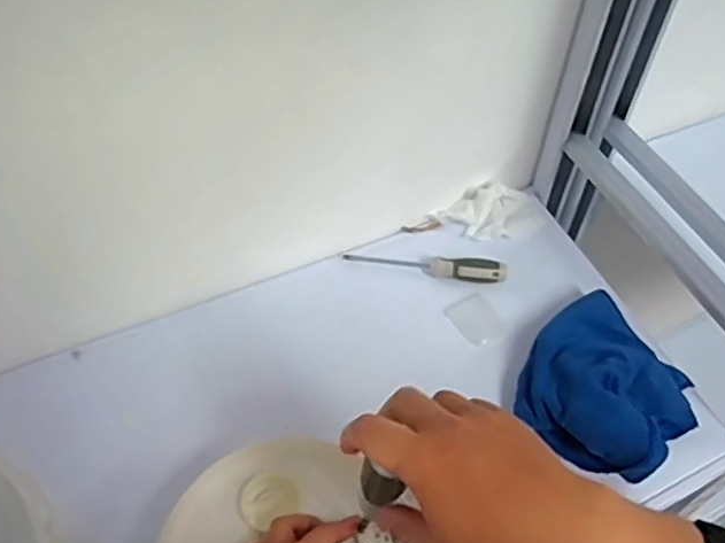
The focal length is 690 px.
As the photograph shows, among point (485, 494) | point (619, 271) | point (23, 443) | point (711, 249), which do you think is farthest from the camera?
point (619, 271)

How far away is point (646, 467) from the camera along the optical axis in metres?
0.63

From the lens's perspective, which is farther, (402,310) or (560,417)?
(402,310)

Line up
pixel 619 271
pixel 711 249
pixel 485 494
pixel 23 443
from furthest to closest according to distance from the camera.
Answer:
1. pixel 619 271
2. pixel 711 249
3. pixel 23 443
4. pixel 485 494

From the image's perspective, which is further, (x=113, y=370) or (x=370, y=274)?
(x=370, y=274)

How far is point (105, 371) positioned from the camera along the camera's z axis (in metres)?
0.71

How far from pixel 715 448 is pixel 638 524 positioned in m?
0.40

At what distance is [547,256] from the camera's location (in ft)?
2.68

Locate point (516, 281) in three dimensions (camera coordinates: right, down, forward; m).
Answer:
(0.182, 0.012, 0.797)

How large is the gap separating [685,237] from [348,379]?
0.40m

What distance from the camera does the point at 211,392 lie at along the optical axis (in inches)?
28.67

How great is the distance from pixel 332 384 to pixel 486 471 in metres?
0.40

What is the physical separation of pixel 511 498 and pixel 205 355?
1.503ft

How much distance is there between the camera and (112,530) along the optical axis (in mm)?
630

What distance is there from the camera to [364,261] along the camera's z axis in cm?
81.1

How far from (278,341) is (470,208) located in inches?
11.07

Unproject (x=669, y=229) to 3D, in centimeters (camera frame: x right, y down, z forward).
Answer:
(33.9, -4.7, 73.2)

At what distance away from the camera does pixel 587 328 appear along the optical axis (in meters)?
0.71

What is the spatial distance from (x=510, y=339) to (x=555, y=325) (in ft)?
0.23

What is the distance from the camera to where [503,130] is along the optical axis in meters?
0.81

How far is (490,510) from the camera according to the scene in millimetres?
357

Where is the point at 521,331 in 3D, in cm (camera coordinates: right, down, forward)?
(18.2, 6.9, 77.8)
